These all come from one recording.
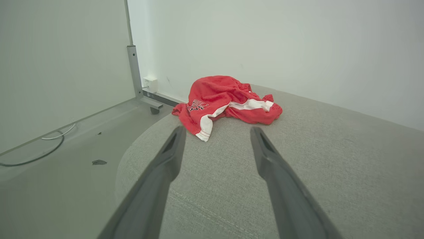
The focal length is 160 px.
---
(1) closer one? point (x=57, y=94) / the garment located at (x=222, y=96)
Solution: the garment located at (x=222, y=96)
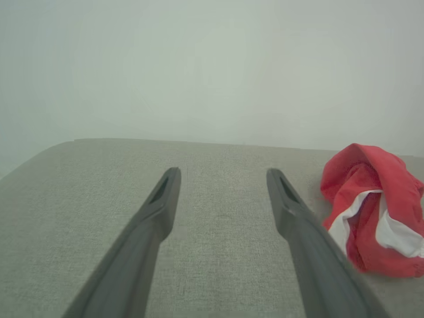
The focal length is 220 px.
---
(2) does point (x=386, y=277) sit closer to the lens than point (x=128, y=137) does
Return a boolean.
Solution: true
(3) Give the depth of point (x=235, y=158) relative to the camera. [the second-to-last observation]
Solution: 271 millimeters
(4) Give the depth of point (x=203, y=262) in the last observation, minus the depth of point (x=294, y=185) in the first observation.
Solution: 146 millimeters
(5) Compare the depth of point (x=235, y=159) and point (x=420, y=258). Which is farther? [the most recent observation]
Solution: point (x=235, y=159)
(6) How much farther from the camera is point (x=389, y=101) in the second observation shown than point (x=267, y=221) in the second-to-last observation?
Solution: 421 millimeters
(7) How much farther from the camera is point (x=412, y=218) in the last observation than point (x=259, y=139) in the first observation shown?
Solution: 89 millimeters
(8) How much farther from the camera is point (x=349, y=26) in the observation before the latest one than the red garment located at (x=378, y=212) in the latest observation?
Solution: 332 millimeters
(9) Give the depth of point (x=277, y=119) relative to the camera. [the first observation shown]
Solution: 354 millimeters
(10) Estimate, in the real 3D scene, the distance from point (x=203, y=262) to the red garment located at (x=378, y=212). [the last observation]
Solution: 180 millimeters
